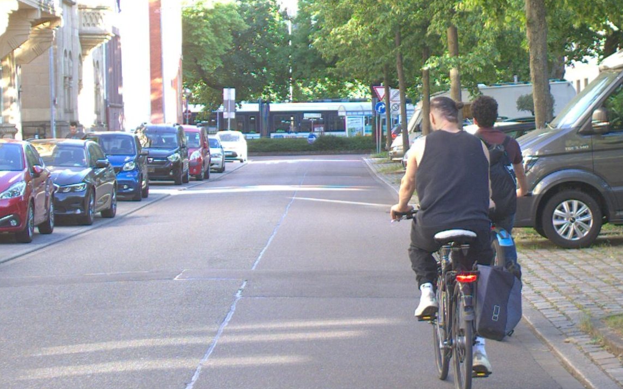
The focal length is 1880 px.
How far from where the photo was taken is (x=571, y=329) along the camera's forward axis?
563 inches

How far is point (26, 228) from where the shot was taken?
26204mm

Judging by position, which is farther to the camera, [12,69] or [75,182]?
[12,69]

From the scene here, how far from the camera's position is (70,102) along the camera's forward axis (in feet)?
167

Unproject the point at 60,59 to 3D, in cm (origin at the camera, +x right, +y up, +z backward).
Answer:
(-714, 383, -5347)

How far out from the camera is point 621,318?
14518 mm

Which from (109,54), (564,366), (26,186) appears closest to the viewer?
(564,366)

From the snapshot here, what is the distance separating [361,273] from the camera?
1939 centimetres

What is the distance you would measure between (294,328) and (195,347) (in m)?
1.39

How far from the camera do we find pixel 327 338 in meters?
14.0

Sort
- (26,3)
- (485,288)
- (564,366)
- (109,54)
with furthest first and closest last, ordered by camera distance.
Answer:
1. (109,54)
2. (26,3)
3. (564,366)
4. (485,288)

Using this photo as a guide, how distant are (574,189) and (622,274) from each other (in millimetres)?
4102

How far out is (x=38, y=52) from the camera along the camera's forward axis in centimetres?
4583

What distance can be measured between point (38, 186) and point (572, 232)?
8.28 m

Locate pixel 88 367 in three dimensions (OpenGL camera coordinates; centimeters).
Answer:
(-146, -113, -1234)

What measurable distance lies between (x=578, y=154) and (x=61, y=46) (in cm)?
2576

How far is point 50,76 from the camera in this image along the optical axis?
53.5 m

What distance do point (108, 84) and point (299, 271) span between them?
42.3 m

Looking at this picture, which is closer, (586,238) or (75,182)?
(586,238)

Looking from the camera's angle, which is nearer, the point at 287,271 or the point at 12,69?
the point at 287,271

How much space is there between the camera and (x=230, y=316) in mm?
15249

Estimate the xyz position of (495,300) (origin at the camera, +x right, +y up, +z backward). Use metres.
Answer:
(1.00, -0.57, -10.16)

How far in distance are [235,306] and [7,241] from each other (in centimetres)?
1089
